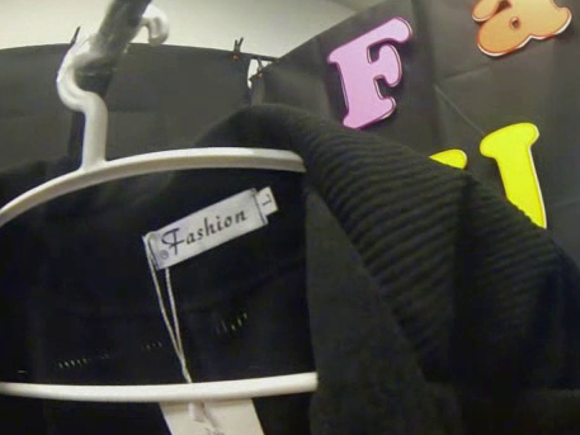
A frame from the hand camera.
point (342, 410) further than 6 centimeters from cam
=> yes
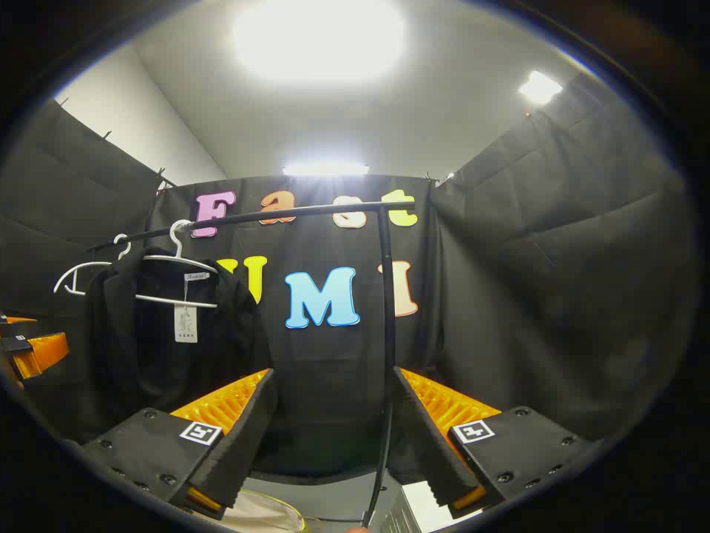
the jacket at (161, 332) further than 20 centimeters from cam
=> yes
